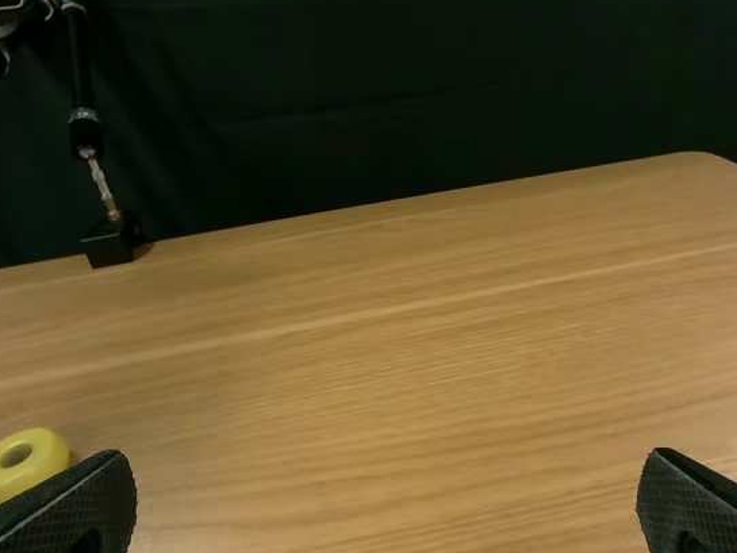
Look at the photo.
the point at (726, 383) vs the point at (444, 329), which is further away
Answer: The point at (444, 329)
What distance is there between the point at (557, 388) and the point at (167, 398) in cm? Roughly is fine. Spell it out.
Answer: Twenty-six centimetres
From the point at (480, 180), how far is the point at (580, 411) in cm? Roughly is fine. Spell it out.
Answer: Fifty-one centimetres
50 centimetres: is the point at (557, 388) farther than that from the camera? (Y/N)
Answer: N
